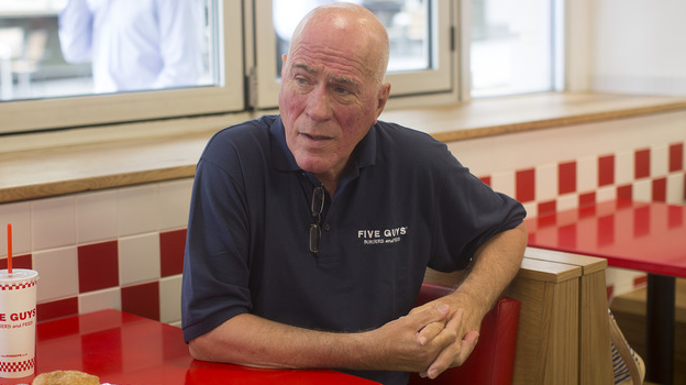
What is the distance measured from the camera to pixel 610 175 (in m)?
3.44

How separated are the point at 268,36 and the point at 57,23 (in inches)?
27.2

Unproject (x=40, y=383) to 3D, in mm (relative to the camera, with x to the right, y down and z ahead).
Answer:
(-441, 277, 1388)

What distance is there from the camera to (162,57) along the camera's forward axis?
2.93 meters

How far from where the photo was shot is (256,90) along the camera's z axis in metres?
3.06

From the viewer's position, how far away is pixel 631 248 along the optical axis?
2.59 meters

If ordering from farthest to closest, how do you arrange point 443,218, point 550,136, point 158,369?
point 550,136
point 443,218
point 158,369

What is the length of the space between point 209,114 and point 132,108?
28cm

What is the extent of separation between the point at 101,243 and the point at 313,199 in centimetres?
57

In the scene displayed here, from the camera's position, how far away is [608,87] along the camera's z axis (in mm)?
4146

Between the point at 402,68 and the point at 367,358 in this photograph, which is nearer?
the point at 367,358

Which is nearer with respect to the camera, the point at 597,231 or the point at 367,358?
the point at 367,358

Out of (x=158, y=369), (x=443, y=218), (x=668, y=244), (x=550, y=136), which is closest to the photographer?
(x=158, y=369)

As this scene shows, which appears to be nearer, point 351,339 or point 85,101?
point 351,339

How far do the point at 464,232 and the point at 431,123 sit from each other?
1.08 metres

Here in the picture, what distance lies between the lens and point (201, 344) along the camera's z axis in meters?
1.66

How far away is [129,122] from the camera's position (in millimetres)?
2794

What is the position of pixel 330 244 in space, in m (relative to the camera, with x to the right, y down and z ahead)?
(-0.02, 0.10, 1.81)

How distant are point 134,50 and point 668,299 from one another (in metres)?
1.69

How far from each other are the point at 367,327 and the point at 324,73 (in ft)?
1.62

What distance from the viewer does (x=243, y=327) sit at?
1647mm

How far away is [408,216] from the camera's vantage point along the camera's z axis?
6.27 ft

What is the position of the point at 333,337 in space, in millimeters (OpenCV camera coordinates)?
(-16, 252, 1670)
